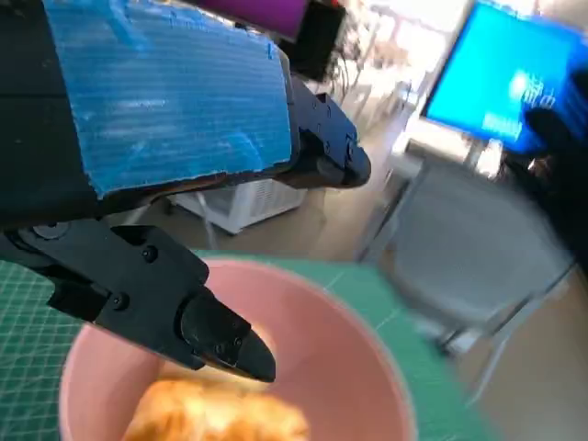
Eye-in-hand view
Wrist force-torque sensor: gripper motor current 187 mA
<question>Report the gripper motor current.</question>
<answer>The gripper motor current is 187 mA.</answer>
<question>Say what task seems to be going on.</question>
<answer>The gripper seems to be picking up or placing a food-like item in a container.</answer>
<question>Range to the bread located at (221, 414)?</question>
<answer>196 millimeters</answer>
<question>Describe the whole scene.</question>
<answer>A black gripper with blue tape on one finger is held over a pink bowl containing a golden-brown item that looks like bread. The bowl sits on a green surface with grid lines. In the blurry background there are a grey chair and a bright blue screen.</answer>
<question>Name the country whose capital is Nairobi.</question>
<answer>Kenya</answer>
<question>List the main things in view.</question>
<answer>Gripper, blue tape, pink bowl, bread-like item, green mat, chair, screen</answer>
